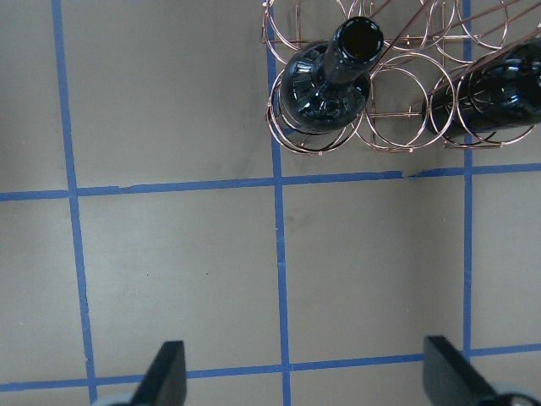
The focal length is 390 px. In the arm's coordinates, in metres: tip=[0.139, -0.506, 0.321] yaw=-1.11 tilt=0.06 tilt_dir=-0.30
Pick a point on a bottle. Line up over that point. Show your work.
Bottle: at (325, 79)
Spot straight below the gripper: (272, 237)
Gap right in the picture ≈ 0.032 m
Gap up in the picture ≈ 0.138 m
Picture right, in the arm's axes = (cos(yaw), sin(yaw)) = (cos(-1.11), sin(-1.11)) = (0.445, -0.896)
Picture up, in the arm's axes = (-sin(yaw), cos(yaw)) = (0.896, 0.445)
Move = gap right · picture right + gap up · picture up = 0.032 · (0.445, -0.896) + 0.138 · (0.896, 0.445) = (0.138, 0.033) m
Goal = tip + move = (0.139, -0.506) + (0.138, 0.033) = (0.277, -0.473) m
Length of the move = √(0.138² + 0.033²) = 0.142 m
Lined up before the move (within 0.02 m)? 0.142 ≥ 0.02, so no
